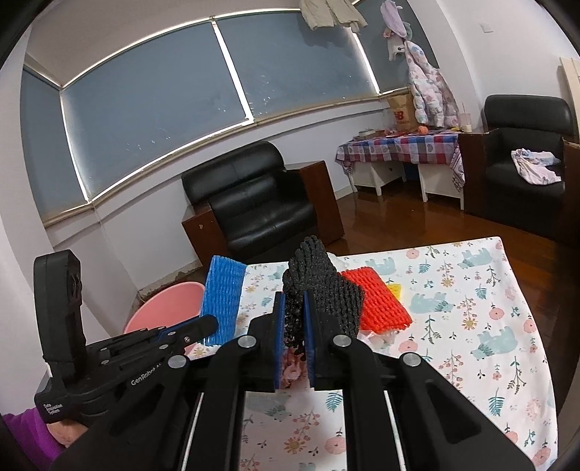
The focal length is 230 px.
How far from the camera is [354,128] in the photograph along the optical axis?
2.172 m

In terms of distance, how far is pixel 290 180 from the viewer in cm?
144.9

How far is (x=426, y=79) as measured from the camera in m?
1.213

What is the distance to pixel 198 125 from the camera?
63.48 inches

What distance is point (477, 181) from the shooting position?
99.0 cm

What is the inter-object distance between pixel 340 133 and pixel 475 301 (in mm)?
2239

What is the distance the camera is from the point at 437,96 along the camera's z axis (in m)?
1.240

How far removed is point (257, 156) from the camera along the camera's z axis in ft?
5.603

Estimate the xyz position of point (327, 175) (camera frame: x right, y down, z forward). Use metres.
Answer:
(0.226, -0.367, 1.348)

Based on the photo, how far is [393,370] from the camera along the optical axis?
6.4 cm

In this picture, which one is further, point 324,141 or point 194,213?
point 324,141

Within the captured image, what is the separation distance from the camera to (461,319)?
0.209 m

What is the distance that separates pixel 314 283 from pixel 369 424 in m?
0.107

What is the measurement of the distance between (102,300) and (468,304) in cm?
179.7

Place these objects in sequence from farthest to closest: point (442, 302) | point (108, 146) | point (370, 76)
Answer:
point (370, 76), point (108, 146), point (442, 302)

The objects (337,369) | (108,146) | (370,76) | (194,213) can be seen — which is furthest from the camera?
(370,76)

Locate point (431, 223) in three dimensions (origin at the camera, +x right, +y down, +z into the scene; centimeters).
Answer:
(93.2, -8.3, 129.6)

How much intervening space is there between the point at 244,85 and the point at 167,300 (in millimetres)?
1876

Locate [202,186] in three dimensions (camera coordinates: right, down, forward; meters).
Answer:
(-0.654, -0.363, 1.586)

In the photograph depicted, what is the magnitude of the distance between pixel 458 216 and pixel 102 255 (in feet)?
8.639

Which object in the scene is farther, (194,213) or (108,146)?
(108,146)

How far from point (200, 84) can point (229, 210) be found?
1.145m
